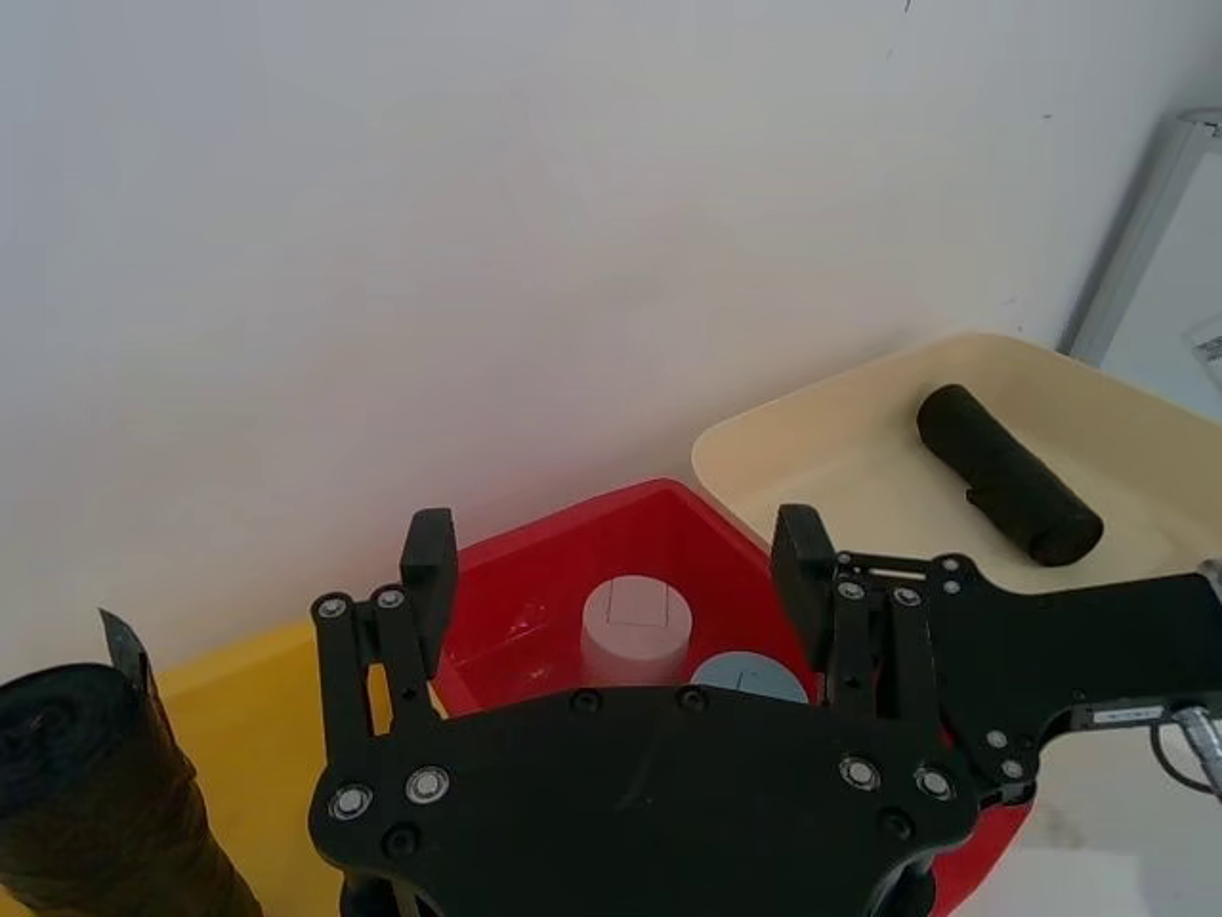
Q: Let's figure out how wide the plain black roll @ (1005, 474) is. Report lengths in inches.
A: 2.2
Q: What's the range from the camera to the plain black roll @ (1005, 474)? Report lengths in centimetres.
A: 52.8
